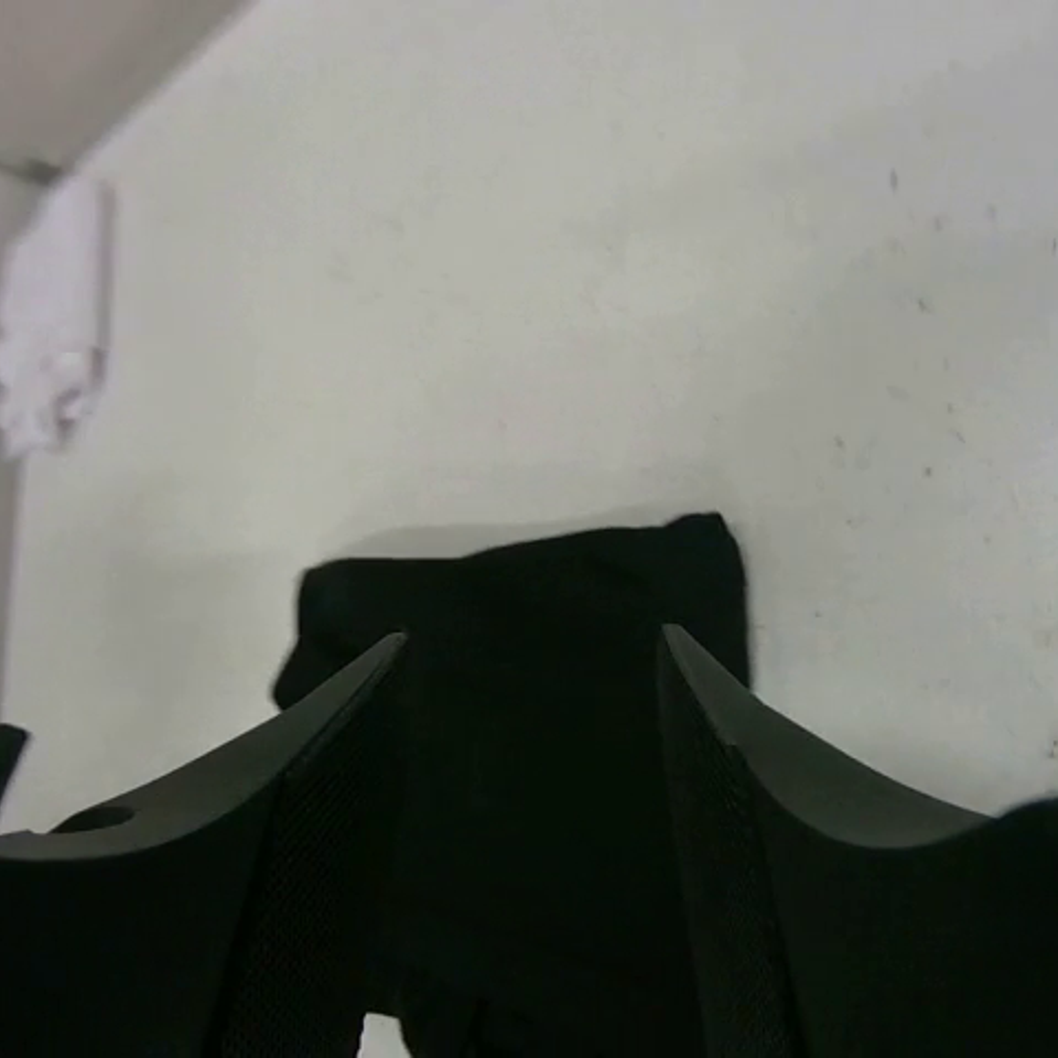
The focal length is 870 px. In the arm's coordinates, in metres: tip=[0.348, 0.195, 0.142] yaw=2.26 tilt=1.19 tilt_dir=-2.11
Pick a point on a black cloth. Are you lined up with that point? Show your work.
Black cloth: pixel (532, 893)
Going straight down, the gripper lands at: (841, 668)
Error right in the picture ≈ -0.117 m
Error up in the picture ≈ -0.073 m
Picture right, in the arm's axes = (cos(yaw), sin(yaw)) = (cos(2.26), sin(2.26)) = (-0.636, 0.772)
Picture up, in the arm's axes = (-sin(yaw), cos(yaw)) = (-0.772, -0.636)
Move = error right * picture right + error up * picture up = -0.117 * (-0.636, 0.772) + (-0.073) * (-0.772, -0.636) = (0.131, -0.044) m
Target = tip + move = (0.348, 0.195) + (0.131, -0.044) = (0.479, 0.151) m
Distance to move = sqrt(0.131^2 + (-0.044)^2) = 0.138 m
Lined up (within 0.02 m)? 0.138 >= 0.02, so no
